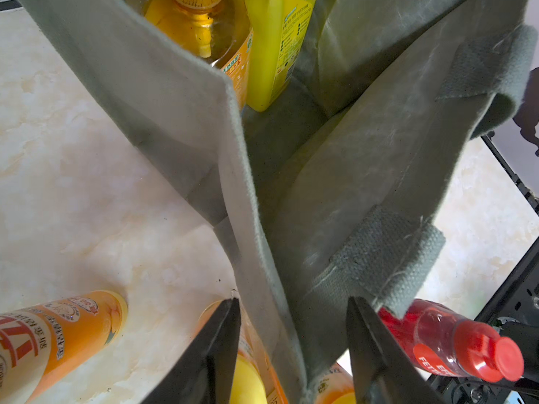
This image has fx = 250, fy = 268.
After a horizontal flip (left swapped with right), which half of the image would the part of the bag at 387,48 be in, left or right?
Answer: Left
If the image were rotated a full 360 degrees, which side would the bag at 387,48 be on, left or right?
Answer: Right
